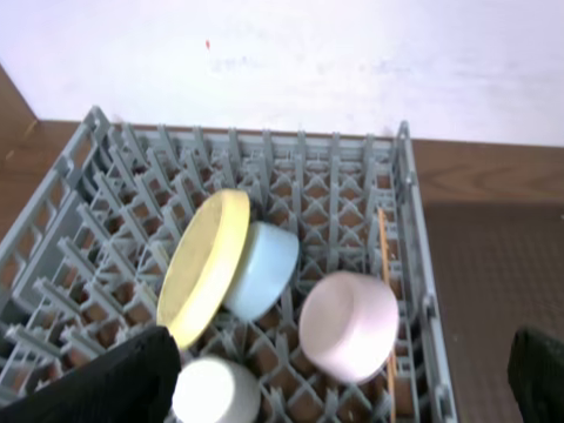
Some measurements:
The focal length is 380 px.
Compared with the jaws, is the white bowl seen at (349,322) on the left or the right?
right

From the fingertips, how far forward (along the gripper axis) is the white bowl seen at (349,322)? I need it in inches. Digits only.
8.5

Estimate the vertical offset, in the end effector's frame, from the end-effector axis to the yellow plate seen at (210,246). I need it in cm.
down by 12.5

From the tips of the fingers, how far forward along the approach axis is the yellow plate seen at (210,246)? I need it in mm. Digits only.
254

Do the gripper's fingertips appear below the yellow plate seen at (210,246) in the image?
yes

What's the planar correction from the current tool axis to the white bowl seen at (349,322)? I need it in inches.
right by 0.5, down by 7.4

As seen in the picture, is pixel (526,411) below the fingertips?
yes

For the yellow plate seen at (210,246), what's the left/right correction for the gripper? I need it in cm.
left by 12.6

